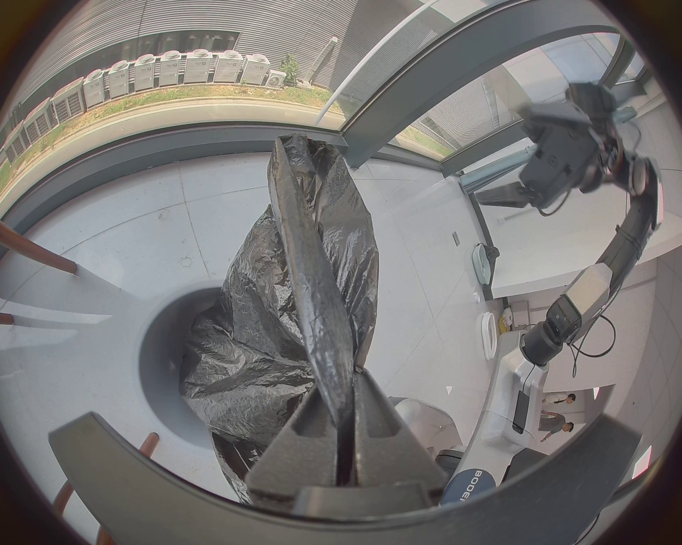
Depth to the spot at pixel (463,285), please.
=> 1263mm
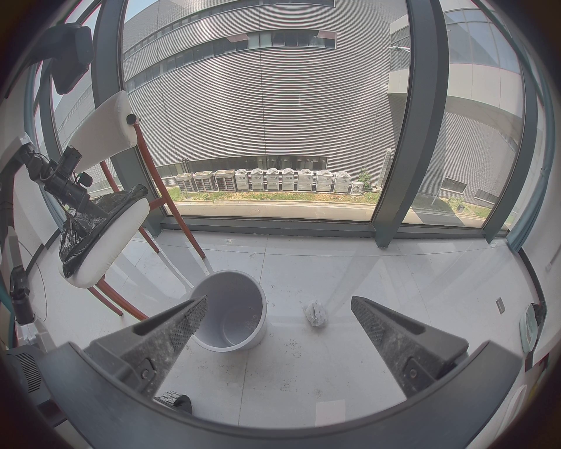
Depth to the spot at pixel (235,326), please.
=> 475mm
